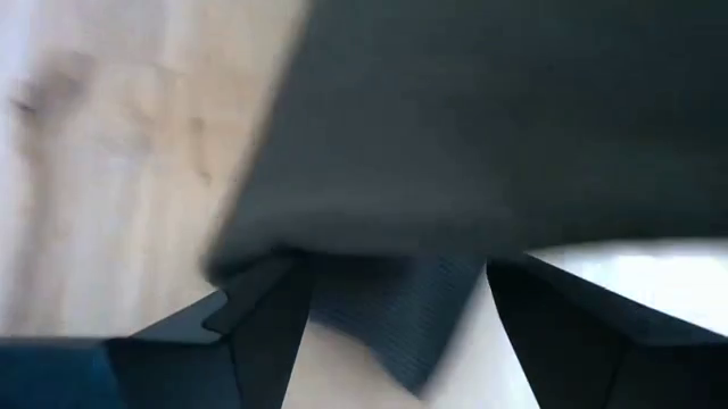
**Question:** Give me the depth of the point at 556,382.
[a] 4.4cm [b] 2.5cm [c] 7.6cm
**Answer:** [c]

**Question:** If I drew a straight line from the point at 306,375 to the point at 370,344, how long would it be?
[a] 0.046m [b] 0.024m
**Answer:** [b]

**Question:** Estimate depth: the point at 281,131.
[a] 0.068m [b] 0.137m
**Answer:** [b]

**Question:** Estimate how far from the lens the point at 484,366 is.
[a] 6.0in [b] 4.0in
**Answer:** [a]

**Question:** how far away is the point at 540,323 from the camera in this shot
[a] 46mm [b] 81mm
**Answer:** [b]

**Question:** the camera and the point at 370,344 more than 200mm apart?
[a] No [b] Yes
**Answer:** [a]

